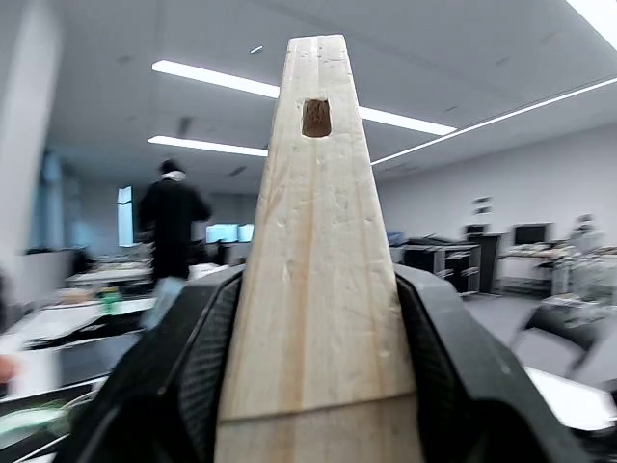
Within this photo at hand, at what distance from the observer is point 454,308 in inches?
2.51

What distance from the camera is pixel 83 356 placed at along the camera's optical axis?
2.876 feet

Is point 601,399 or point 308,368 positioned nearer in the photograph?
point 308,368

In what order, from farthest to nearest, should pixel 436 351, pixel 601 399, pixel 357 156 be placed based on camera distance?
pixel 601 399 → pixel 357 156 → pixel 436 351

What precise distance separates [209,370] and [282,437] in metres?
0.021

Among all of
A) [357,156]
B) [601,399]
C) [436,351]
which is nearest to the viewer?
[436,351]

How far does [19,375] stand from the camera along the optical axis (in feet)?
2.502

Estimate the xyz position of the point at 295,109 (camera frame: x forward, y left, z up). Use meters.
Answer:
(0.115, 0.007, 0.056)

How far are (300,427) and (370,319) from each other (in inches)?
1.11

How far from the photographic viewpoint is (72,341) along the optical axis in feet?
3.316

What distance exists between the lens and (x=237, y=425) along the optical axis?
6.2 centimetres

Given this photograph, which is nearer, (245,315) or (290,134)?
(245,315)

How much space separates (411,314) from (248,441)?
0.044 metres

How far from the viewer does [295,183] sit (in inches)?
3.81

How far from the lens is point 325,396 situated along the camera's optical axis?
6.4 centimetres

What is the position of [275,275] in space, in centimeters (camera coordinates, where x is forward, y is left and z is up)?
(8.0, 1.1, -0.6)

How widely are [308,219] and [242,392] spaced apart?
0.164ft

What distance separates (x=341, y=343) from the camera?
69 mm

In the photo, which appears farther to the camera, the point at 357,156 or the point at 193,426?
the point at 357,156

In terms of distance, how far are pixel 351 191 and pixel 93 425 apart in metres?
0.082

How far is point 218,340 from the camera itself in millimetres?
69

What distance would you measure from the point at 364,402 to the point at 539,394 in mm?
32

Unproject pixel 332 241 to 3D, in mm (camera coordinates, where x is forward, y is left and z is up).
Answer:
(84, -5, 3)
